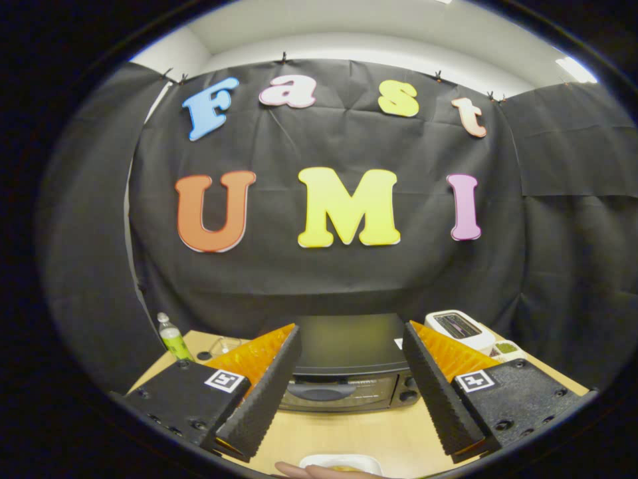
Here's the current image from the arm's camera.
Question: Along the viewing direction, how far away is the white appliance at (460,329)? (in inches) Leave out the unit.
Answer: 15.2

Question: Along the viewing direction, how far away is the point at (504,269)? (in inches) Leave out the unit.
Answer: 28.0

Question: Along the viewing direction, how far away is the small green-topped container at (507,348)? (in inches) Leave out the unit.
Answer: 15.1

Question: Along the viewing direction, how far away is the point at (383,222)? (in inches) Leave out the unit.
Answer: 28.0

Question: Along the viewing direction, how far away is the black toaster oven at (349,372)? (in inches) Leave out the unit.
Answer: 10.9

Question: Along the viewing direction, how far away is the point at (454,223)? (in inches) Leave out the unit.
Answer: 27.6

